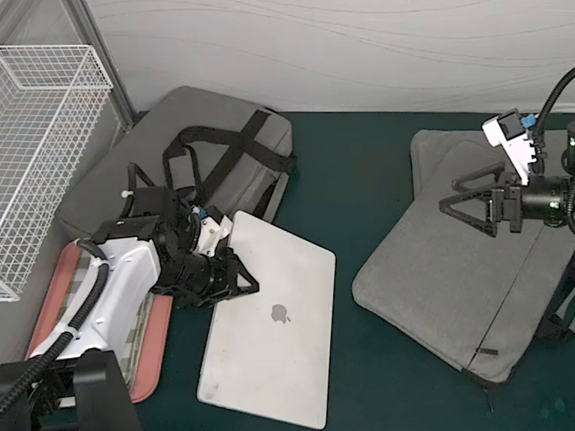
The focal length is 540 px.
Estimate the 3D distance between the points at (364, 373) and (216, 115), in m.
0.621
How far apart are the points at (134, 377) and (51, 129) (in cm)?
42.8
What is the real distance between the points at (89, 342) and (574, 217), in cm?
51.5
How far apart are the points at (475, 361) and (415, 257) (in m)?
0.195
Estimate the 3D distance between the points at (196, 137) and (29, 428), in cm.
74.3
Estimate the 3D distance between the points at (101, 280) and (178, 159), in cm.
56.4
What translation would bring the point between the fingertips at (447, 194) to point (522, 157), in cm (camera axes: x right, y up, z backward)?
8.6, 5.1, 5.8
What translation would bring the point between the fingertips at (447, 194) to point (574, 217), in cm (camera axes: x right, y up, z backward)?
13.0, -2.0, 11.3
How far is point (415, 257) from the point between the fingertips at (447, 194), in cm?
24.2
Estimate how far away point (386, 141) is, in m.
1.160
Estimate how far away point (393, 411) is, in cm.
82.7
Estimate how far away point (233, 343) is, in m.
0.776
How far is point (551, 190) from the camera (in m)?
0.669
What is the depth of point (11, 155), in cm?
74.3
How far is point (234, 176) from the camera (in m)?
1.066
